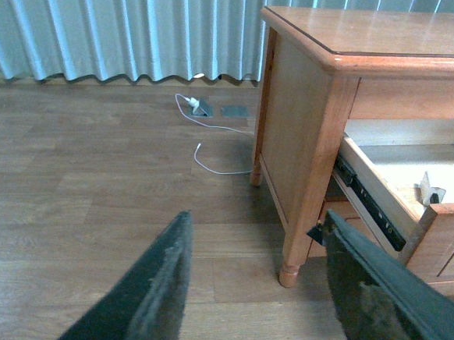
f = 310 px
(1) In the gripper frame, what is the left/right and up/down move toward the drawer located at (441, 242)?
Solution: Right 20.9 centimeters, down 15.7 centimeters
(2) How far is it, along the gripper's heading, from the fingertips to the drawer located at (441, 242)?
Solution: Approx. 14.7 centimeters
